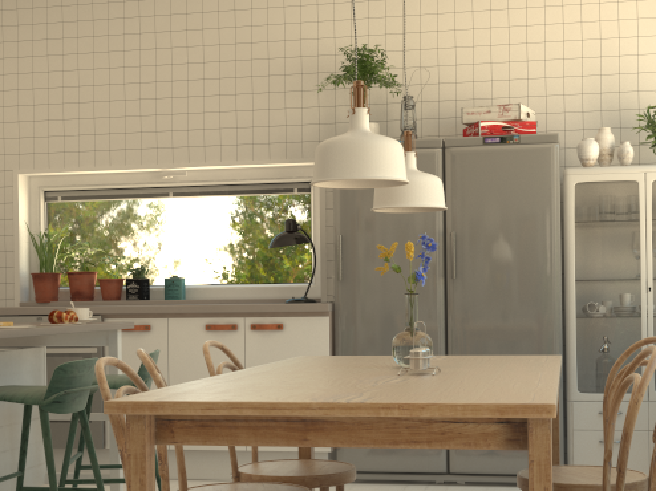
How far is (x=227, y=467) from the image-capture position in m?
6.15

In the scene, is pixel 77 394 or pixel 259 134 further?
pixel 259 134

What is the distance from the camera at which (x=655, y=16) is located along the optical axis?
20.7 ft

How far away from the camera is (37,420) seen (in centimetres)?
515

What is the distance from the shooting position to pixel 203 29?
6801 mm

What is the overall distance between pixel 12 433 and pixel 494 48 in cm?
330

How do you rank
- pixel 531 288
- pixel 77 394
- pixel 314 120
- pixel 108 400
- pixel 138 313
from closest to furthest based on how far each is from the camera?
1. pixel 108 400
2. pixel 77 394
3. pixel 531 288
4. pixel 138 313
5. pixel 314 120

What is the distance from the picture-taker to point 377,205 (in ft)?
11.6

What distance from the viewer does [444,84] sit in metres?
6.51

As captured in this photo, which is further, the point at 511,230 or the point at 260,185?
the point at 260,185

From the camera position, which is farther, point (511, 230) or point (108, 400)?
point (511, 230)

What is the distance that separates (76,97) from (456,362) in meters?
4.06

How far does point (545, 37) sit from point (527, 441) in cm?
443

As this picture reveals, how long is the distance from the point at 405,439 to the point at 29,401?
6.67 ft

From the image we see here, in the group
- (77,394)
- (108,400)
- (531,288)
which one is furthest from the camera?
(531,288)

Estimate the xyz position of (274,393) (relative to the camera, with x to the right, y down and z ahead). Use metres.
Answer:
(-0.11, 0.32, 2.50)

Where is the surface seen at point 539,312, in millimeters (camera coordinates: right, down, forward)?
(1049, 334, 5846)

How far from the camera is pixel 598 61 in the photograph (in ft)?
20.8

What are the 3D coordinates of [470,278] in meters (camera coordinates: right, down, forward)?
(0.72, 0.16, 5.92)

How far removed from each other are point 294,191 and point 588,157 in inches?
69.8

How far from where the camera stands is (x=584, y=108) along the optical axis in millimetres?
6355

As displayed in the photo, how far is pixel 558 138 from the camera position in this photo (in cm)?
588

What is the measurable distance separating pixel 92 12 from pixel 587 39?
284 centimetres
